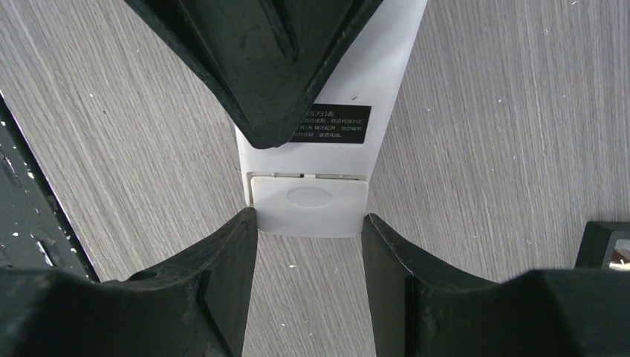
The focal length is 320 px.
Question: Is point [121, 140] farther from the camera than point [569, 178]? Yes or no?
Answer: no

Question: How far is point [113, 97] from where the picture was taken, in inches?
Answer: 7.7 in

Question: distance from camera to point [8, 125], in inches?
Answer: 7.5 in

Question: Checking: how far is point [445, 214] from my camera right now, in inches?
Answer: 9.5 in

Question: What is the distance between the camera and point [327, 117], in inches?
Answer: 4.4 in

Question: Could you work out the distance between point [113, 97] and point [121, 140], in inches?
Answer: 1.0 in

